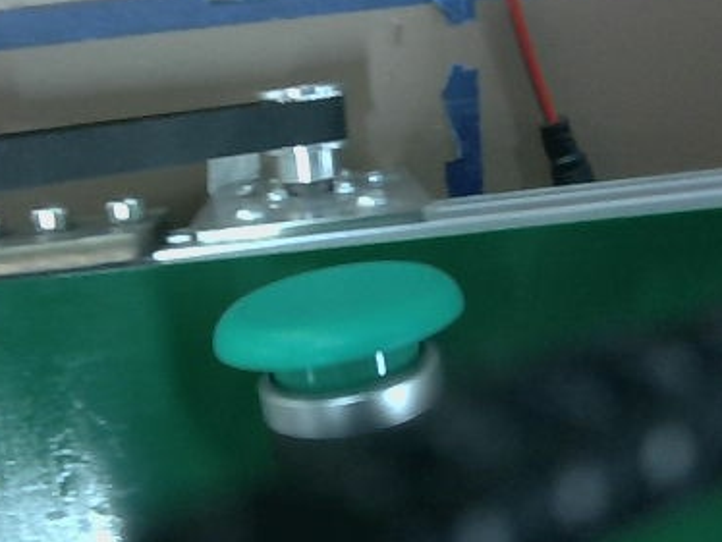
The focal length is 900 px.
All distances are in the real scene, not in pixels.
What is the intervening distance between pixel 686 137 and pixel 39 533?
19.7 centimetres

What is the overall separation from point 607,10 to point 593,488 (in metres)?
0.14

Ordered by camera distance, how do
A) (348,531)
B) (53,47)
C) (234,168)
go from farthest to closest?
(53,47) > (234,168) > (348,531)

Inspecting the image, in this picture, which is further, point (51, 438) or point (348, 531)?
point (51, 438)

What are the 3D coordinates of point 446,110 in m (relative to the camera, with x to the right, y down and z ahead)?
(0.024, -0.045, 0.249)

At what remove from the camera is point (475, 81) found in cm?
24.8

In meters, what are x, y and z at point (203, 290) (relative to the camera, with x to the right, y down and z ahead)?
(-0.032, 0.004, 0.183)

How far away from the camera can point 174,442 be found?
7.50 inches

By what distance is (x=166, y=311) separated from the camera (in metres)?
0.18

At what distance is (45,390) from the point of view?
0.19 meters

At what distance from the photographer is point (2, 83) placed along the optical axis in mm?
240

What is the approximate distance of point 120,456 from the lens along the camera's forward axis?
0.19 m

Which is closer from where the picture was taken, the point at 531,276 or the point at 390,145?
the point at 531,276

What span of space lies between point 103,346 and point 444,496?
0.251 ft

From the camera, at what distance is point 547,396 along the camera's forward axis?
17.4cm

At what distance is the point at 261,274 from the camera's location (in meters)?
0.18

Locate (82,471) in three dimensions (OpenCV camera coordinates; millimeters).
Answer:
(-60, 43, 191)

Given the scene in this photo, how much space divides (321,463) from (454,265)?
50 mm

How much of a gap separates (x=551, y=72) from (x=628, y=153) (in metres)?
0.03

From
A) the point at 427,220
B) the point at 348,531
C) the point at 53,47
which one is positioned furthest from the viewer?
the point at 53,47

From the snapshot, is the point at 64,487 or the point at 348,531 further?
the point at 64,487

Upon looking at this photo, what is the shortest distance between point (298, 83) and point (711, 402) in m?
0.13

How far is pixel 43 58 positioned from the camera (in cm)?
23.9
